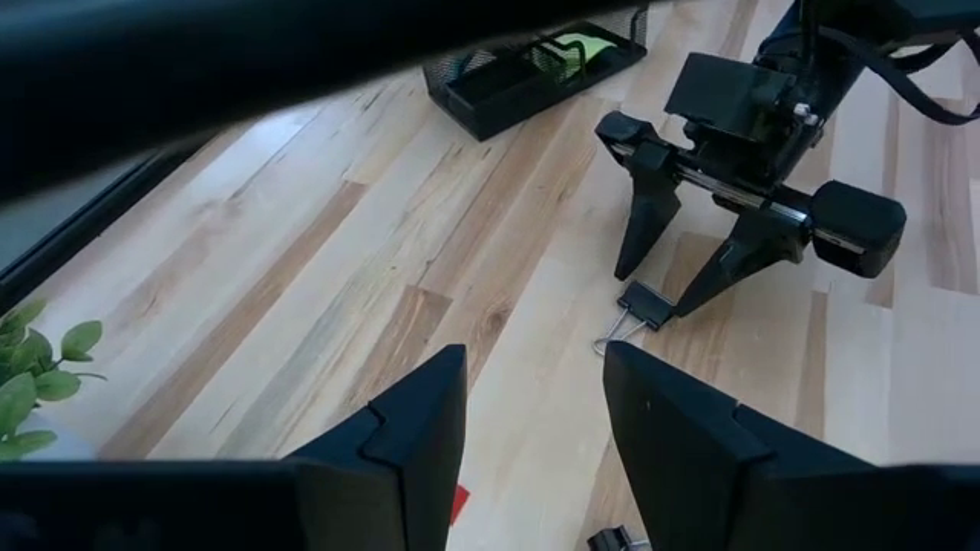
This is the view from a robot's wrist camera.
<question>Does the organizer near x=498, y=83 lie closer than 100 centimeters to the tips of the claw?</question>
<answer>yes</answer>
